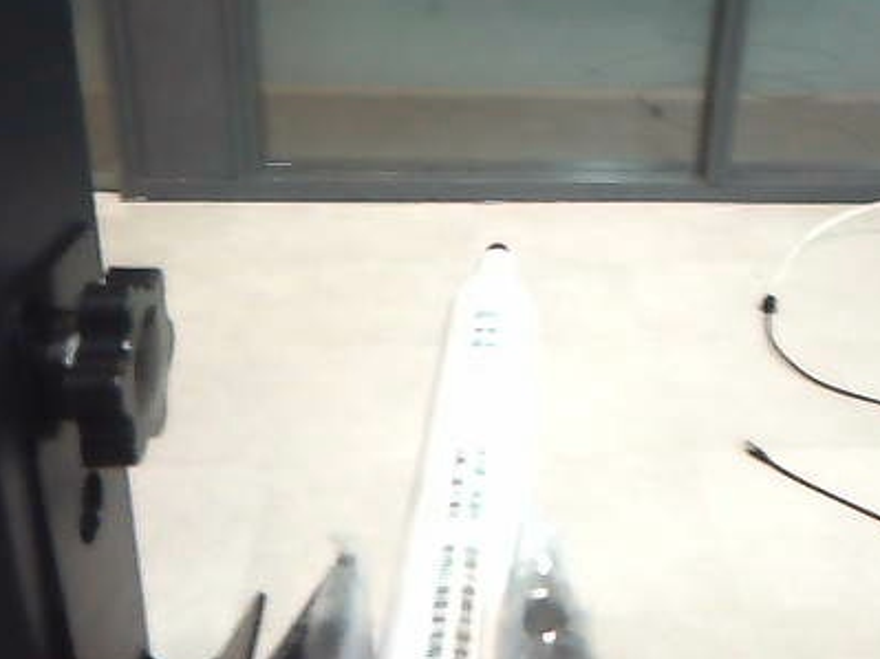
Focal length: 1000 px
The span of the black knob along its longest direction is 2.2 cm.
In this image, the depth of the black knob is roughly 10.8 cm.
